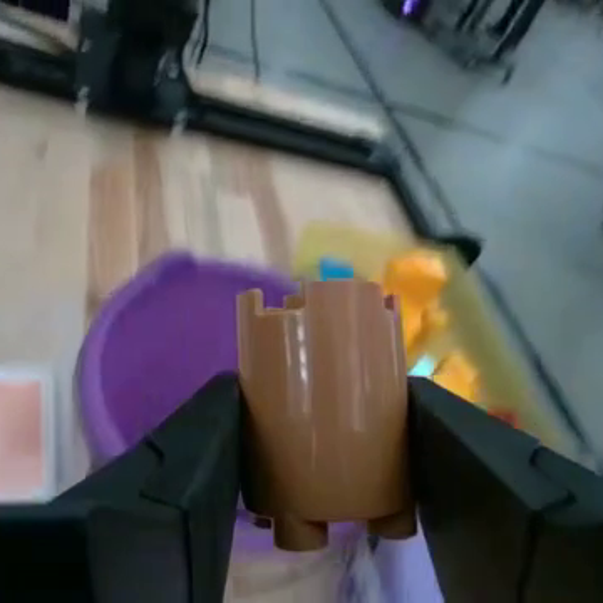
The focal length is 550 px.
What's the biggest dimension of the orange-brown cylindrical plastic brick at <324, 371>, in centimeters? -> ~3.8 cm
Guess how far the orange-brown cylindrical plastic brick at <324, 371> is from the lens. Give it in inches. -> ~3.5 in
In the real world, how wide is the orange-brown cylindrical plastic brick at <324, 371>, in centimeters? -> ~2.7 cm
